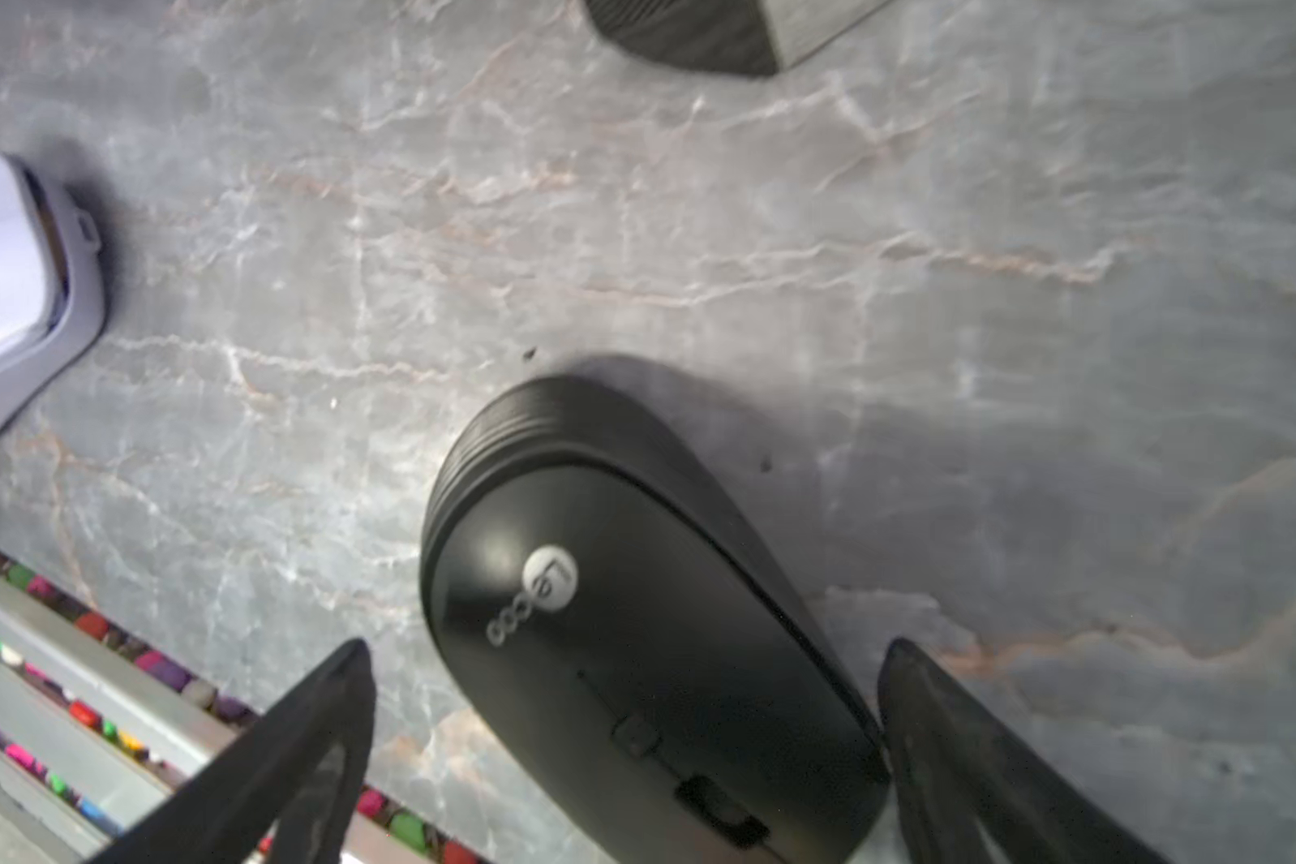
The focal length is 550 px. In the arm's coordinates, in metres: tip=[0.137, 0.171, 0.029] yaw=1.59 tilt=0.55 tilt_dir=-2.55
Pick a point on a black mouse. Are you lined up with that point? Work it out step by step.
Black mouse: pixel (636, 652)
Where the gripper would land: (619, 681)
Offset right in the picture ≈ 0.004 m
Offset up in the picture ≈ 0.008 m
Picture right, in the arm's axes = (cos(yaw), sin(yaw)) = (cos(1.59), sin(1.59)) = (-0.019, 1.000)
Picture up, in the arm's axes = (-sin(yaw), cos(yaw)) = (-1.000, -0.019)
Move = offset right * picture right + offset up * picture up = 0.004 * (-0.019, 1.000) + 0.008 * (-1.000, -0.019) = (-0.008, 0.004) m
New position = tip + move = (0.137, 0.171) + (-0.008, 0.004) = (0.129, 0.175) m
Length of the move = sqrt((-0.008)^2 + 0.004^2) = 0.009 m
Lined up (within 0.02 m)? 0.009 < 0.02, so yes
